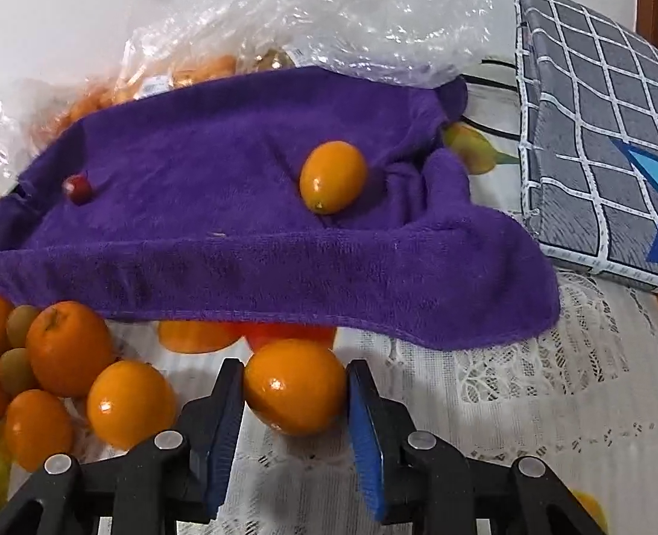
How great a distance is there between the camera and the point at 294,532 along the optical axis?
0.314 ft

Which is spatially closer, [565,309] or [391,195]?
[565,309]

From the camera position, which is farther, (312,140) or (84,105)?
(84,105)

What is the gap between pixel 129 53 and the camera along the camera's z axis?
1.172ft

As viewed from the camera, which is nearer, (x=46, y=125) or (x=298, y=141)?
(x=298, y=141)

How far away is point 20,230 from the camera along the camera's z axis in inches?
8.66

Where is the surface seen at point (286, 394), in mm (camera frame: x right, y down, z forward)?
(-12, 37, 103)

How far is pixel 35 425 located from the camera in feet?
0.33

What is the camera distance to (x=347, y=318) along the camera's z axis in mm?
144

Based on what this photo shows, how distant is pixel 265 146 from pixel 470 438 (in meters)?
0.21

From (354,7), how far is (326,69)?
0.265 ft

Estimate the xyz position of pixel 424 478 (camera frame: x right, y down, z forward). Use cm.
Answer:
(2.2, 4.6, 7.0)

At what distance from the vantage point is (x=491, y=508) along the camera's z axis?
6.5 cm

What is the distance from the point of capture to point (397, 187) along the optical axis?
18.7 centimetres

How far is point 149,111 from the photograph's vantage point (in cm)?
29.5

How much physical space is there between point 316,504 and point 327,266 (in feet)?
0.27

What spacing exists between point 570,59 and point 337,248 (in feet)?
0.85
